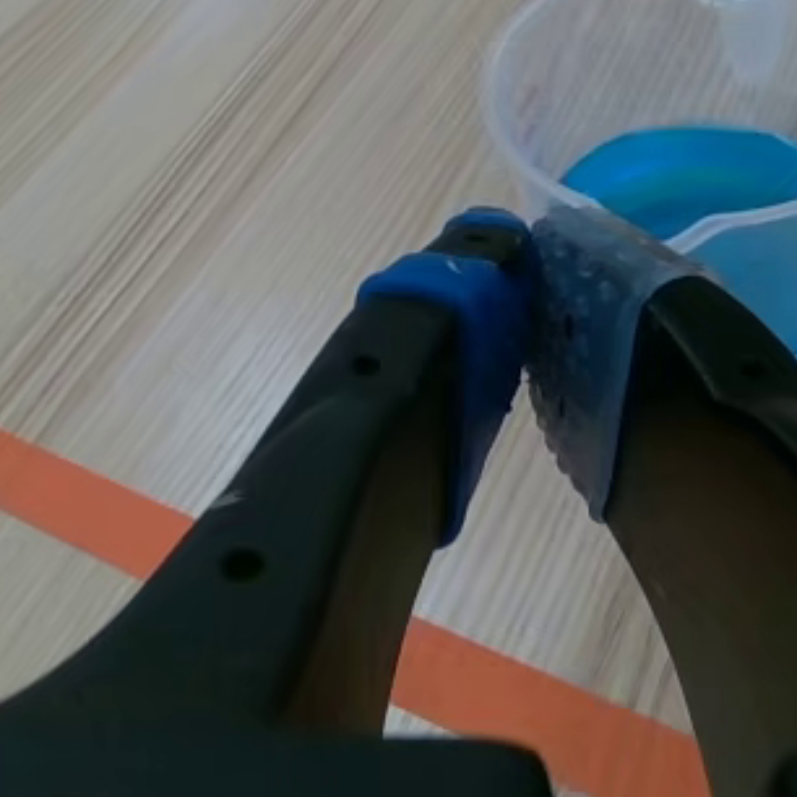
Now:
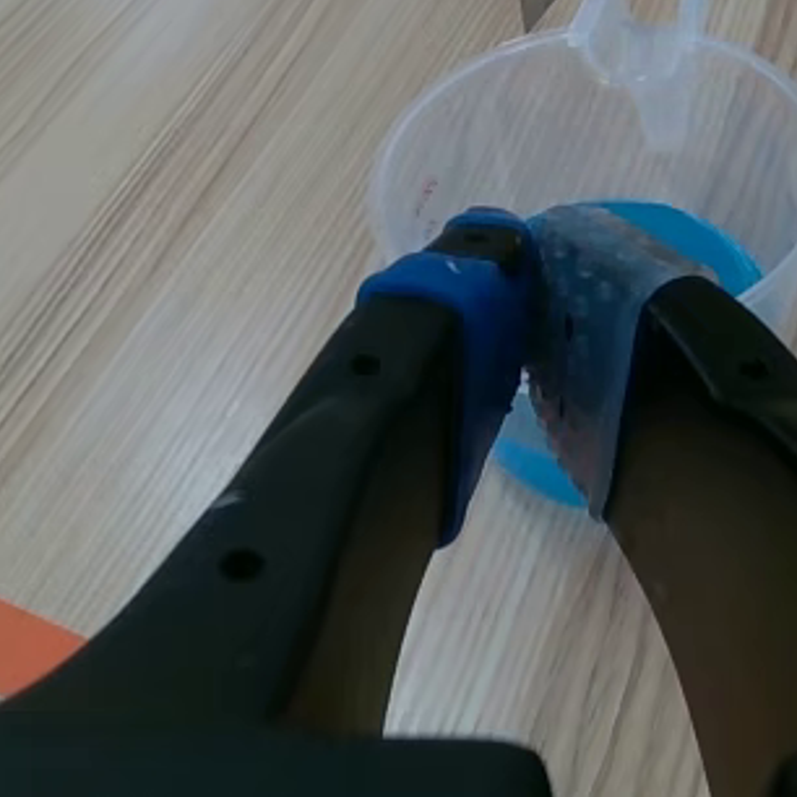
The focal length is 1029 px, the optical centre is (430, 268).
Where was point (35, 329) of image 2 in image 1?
[132, 234]
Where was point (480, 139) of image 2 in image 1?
[582, 49]
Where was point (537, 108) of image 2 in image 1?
[638, 22]
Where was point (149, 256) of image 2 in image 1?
[243, 171]
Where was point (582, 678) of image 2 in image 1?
hidden
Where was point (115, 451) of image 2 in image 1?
[209, 346]
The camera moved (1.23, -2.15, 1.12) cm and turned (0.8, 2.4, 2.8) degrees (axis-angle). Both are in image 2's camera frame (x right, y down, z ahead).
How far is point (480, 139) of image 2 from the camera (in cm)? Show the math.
Same point in image 1: (582, 49)
Lens distortion: small
With the camera's turn undone = (582, 49) rotated by (-0.8, -2.4, -2.8) degrees = (527, 59)
Shift in y = 59 − 139 = -80 px
Pixels from centre = 59 − 268 = -209 px
Depth = (focal length × move down − pixels from centre × move ahead) ÷ shift = (1029 × (-2.15) − (-209) × 1.12) ÷ (-80) = (-2212.35 − (-234.08)) ÷ (-80) = -1978.27 ÷ (-80) = 24.7 cm
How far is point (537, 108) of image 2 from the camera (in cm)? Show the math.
Same point in image 1: (638, 22)
Lens distortion: small
With the camera's turn undone = (638, 22) rotated by (-0.8, -2.4, -2.8) degrees = (581, 30)
Shift in y = 30 − 108 = -78 px
Pixels from centre = 30 − 268 = -238 px
Depth = (focal length × move down − pixels from centre × move ahead) ÷ shift = (1029 × (-2.15) − (-238) × 1.12) ÷ (-78) = (-2212.35 − (-266.56)) ÷ (-78) = -1945.79 ÷ (-78) = 24.9 cm
